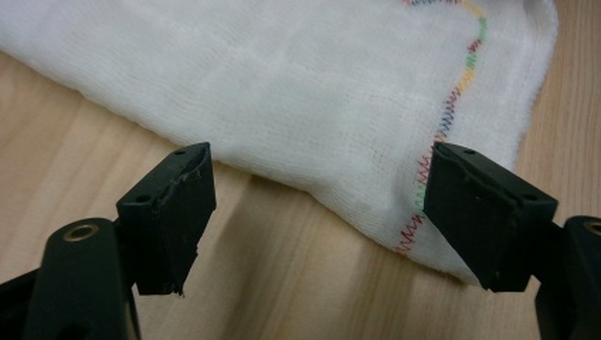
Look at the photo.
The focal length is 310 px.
Between the spot at (308,155) and the spot at (299,37), how much farther out is the latter? Roughly is fine. Approximately 0.03m.
